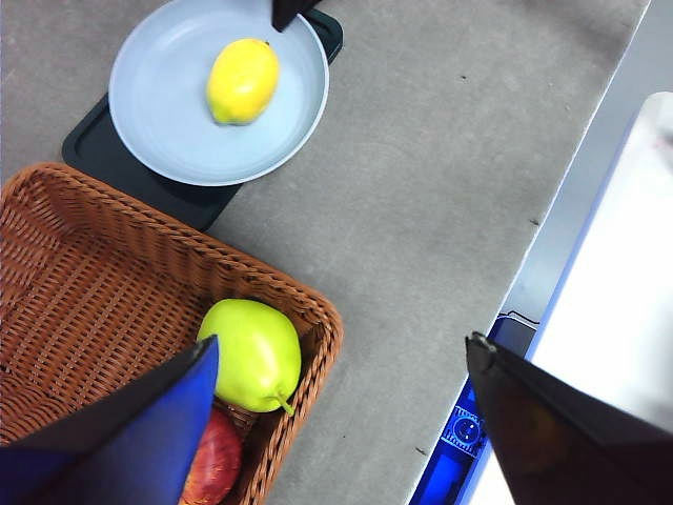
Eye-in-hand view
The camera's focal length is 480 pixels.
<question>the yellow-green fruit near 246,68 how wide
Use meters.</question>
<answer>0.056</answer>
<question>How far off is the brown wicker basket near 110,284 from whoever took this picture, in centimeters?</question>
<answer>40.7</answer>
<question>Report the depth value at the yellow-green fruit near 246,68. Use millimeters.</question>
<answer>413</answer>
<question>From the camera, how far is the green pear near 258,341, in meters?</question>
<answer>0.318</answer>
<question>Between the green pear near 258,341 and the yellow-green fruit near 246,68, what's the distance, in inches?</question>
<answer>9.4</answer>
